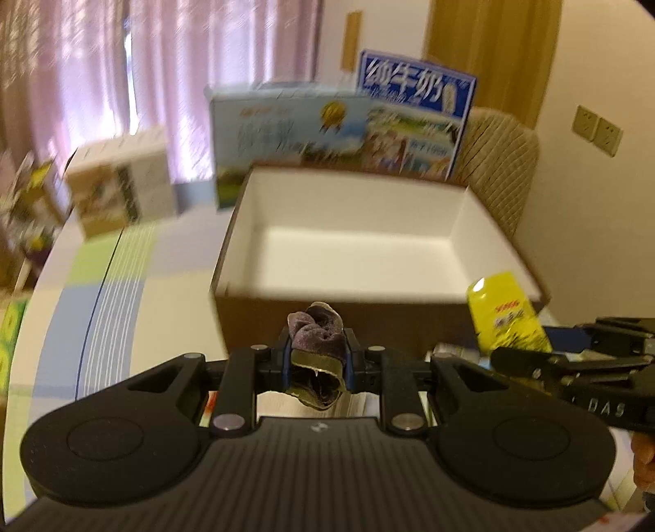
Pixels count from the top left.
From the camera, how far is the spot at pixel [130, 230]? -> roughly 445mm
is the crumpled purple-grey sock seen at [317, 327] nearer to camera compared to the open box seen at [340, 242]
True or false? -> true
Which one is more distant from the lens: the spot at pixel [405, 145] or the spot at pixel [238, 6]? -> the spot at pixel [238, 6]
ok so the spot at pixel [223, 272] and the spot at pixel [576, 271], which one is further away from the camera in this shot -> the spot at pixel [576, 271]
